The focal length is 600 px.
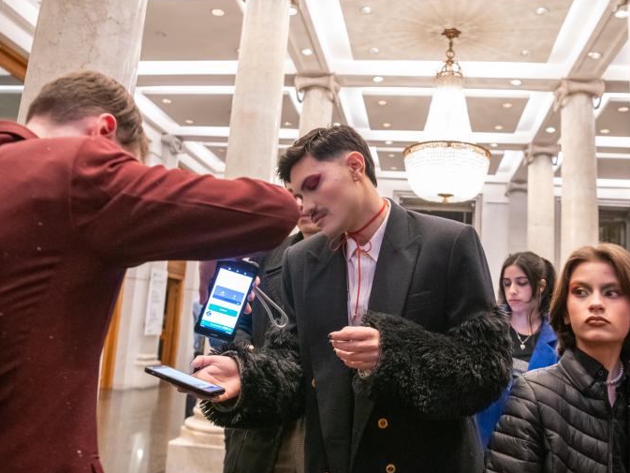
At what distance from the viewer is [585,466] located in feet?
5.62

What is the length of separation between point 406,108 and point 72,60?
10.5 m

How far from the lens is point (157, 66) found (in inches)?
433

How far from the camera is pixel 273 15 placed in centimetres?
677

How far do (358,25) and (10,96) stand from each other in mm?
5334

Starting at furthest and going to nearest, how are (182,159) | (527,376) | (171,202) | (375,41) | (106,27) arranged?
1. (182,159)
2. (375,41)
3. (106,27)
4. (527,376)
5. (171,202)

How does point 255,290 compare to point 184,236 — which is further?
point 255,290

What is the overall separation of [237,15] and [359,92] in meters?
3.78

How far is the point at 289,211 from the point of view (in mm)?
1261

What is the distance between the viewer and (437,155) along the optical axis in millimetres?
8324

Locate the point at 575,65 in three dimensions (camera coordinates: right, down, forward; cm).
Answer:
(422, -278, 960)

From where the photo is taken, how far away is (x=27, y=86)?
2851 millimetres

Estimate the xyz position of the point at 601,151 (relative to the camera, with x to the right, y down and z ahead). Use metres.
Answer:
(7.02, -2.09, 14.51)

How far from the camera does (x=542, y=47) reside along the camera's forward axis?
961 centimetres

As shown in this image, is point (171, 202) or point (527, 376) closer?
point (171, 202)

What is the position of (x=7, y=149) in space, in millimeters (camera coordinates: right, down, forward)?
(-591, -167, 1162)

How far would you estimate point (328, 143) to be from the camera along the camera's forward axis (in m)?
1.79

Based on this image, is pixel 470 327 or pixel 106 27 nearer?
pixel 470 327

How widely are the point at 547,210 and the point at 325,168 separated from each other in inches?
486

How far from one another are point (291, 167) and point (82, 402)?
0.94 meters

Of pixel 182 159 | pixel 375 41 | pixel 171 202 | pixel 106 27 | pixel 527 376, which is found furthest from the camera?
pixel 182 159

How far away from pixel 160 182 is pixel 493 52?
984 centimetres

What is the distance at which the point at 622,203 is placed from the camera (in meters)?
17.5
